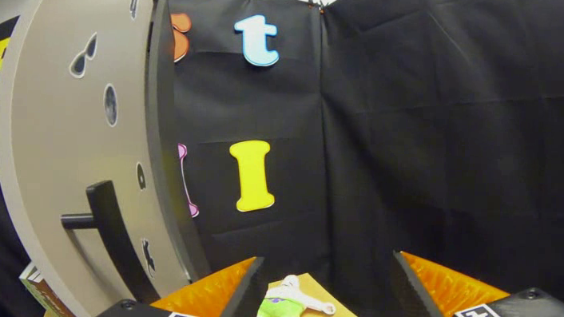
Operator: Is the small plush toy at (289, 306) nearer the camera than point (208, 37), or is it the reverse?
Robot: the small plush toy at (289, 306)
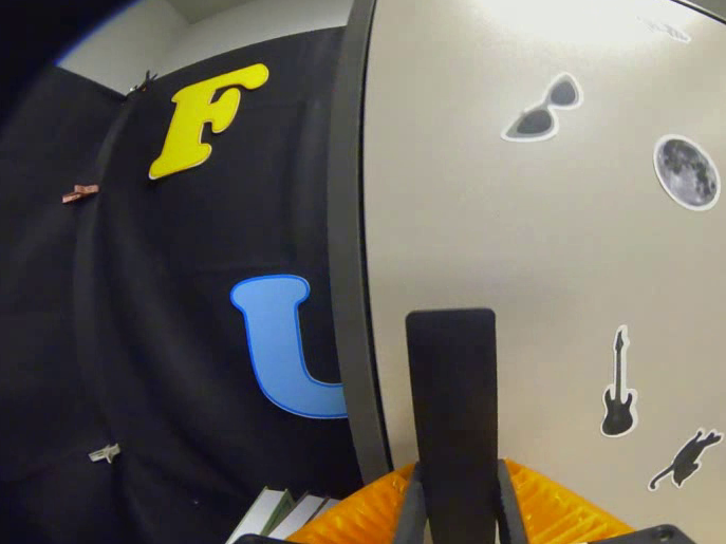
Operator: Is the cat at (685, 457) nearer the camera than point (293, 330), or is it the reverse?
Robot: the cat at (685, 457)
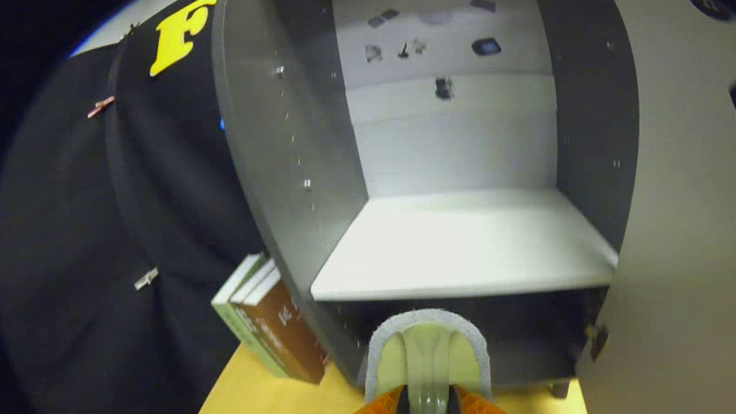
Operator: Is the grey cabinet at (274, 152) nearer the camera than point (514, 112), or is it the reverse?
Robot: the grey cabinet at (274, 152)
